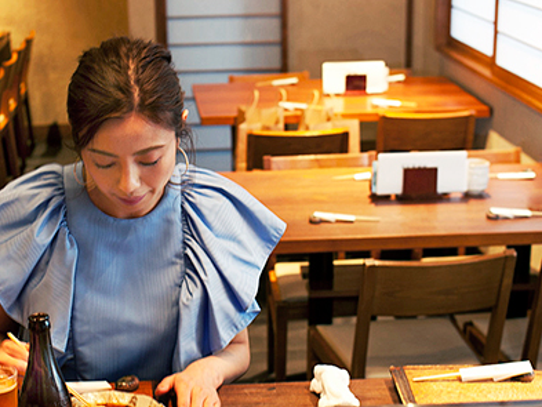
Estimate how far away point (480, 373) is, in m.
1.636
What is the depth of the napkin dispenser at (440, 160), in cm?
332.2
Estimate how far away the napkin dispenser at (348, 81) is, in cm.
518.8
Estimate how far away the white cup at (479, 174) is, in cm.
334.0
